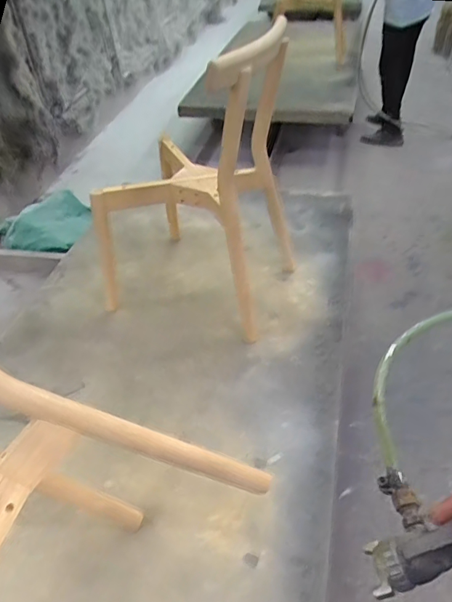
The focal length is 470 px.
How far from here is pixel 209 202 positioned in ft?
4.248

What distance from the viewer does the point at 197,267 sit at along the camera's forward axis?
1.631 metres

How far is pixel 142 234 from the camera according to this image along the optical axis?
1720mm

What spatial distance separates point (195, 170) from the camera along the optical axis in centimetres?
136.2

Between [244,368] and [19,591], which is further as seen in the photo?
[244,368]

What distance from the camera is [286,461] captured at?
43.53 inches

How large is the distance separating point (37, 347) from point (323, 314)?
0.858 metres

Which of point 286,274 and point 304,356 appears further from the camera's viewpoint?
point 286,274

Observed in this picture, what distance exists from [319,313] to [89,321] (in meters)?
0.713

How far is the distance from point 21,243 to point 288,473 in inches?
69.47

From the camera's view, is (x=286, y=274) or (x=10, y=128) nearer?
(x=286, y=274)

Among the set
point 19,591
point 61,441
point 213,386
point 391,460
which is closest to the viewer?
point 61,441

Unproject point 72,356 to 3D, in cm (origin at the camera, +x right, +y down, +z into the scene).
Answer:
(-45.6, 16.6, 141.2)

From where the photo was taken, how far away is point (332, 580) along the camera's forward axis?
1.242 meters

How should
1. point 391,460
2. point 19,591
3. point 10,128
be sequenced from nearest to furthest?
point 19,591 < point 391,460 < point 10,128

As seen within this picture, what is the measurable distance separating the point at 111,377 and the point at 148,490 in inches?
13.66

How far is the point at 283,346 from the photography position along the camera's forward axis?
1.347 meters

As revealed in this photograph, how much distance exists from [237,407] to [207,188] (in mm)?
578

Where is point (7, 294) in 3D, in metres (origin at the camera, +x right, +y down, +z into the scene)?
(-1.013, -0.030, 2.192)

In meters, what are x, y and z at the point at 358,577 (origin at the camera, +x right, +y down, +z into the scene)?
(0.348, 0.729, 1.248)

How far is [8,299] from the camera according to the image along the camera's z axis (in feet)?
7.096

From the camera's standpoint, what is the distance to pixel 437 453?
1507 millimetres

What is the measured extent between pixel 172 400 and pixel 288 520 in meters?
0.456
